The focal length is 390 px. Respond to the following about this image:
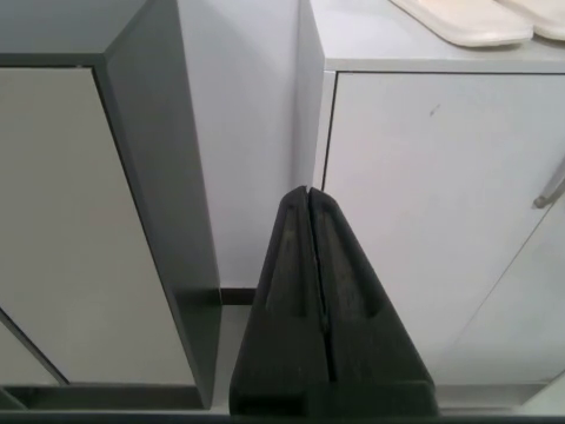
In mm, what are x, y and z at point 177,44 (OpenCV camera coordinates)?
(-121, -191, 437)

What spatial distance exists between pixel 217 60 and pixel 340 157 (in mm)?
253

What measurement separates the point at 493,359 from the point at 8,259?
63.3cm

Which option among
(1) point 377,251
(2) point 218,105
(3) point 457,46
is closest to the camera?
(3) point 457,46

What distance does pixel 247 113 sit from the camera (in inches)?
20.60

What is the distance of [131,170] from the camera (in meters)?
0.308

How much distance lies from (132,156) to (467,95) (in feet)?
0.833

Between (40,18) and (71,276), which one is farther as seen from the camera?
(71,276)

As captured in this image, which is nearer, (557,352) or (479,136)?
(479,136)

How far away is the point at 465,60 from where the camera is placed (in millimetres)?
257

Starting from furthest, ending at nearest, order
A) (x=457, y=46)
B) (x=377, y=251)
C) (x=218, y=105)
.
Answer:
(x=218, y=105)
(x=377, y=251)
(x=457, y=46)

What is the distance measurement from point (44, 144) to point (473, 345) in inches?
21.87

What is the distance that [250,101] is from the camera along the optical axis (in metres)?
0.511

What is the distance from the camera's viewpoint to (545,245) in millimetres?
383

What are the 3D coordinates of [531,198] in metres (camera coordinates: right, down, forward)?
(0.219, -0.012, 0.339)

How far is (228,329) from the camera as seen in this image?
0.789m

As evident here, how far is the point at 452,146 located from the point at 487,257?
156 millimetres

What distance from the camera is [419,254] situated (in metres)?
0.388

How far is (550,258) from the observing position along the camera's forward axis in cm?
39.8

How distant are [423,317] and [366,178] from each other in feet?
0.787

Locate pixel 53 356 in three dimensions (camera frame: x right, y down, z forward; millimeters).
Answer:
(-311, 196, 509)

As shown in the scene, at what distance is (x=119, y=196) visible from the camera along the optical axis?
322mm

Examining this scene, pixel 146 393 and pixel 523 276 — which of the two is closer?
pixel 523 276
